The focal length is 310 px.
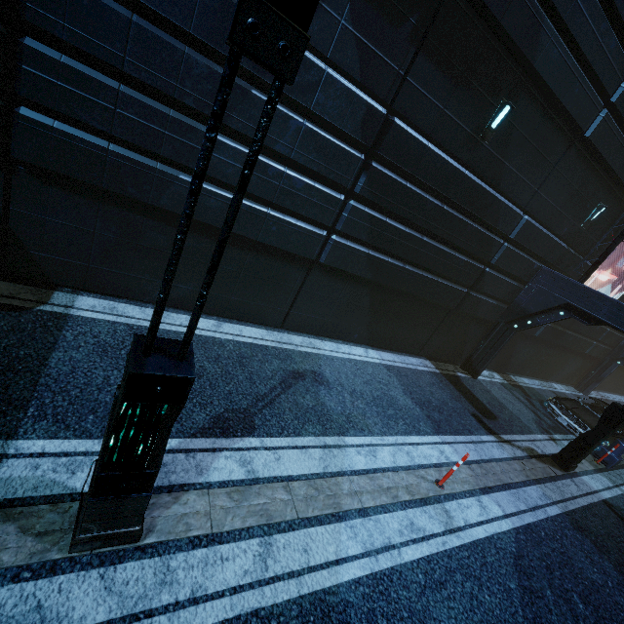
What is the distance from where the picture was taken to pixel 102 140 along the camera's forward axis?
208 inches

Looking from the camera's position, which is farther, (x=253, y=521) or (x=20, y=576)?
(x=253, y=521)

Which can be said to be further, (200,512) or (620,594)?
(620,594)

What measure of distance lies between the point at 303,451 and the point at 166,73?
6781 mm

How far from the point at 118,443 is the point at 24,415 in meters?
2.15

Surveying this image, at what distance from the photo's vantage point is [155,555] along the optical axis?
348 cm

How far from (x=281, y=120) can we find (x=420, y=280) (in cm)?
604

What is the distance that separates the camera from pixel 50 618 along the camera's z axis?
9.06 ft

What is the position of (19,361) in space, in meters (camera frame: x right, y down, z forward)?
(-4.38, 0.74, 4.67)

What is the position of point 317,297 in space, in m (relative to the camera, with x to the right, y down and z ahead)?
(0.15, -0.40, 8.90)

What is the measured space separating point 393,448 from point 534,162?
29.2 feet

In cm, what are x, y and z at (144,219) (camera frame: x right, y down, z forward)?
(-337, -186, 629)

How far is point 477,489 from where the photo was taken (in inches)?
273

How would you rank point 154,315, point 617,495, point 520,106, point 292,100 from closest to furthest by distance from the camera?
1. point 154,315
2. point 292,100
3. point 520,106
4. point 617,495

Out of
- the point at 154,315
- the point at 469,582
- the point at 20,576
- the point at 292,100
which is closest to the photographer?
the point at 154,315

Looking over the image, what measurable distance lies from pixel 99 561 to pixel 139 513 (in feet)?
2.12

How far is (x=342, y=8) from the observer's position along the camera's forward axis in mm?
5559

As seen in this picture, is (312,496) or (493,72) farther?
(493,72)

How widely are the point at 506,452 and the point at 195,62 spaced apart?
11.6m

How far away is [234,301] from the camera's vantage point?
8023 millimetres

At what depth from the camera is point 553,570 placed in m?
5.88

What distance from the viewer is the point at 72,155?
17.1 feet

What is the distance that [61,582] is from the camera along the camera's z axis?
9.82ft
